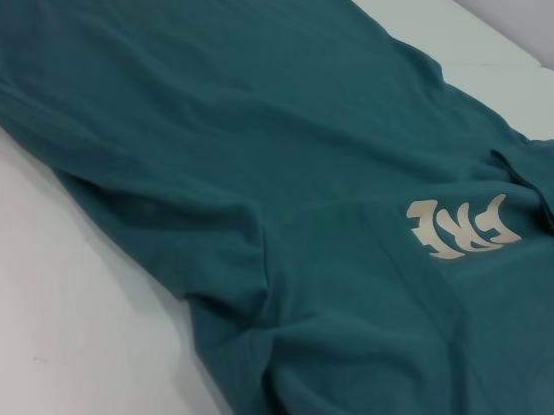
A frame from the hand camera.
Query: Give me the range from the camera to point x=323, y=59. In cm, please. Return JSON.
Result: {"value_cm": 56.4}
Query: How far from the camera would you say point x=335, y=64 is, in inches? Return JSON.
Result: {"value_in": 22.3}
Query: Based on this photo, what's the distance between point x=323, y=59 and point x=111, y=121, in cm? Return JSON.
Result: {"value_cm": 26.2}
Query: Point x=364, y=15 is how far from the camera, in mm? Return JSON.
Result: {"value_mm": 709}
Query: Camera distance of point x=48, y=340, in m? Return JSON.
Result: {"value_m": 0.238}
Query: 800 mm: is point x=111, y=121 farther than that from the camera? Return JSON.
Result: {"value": false}
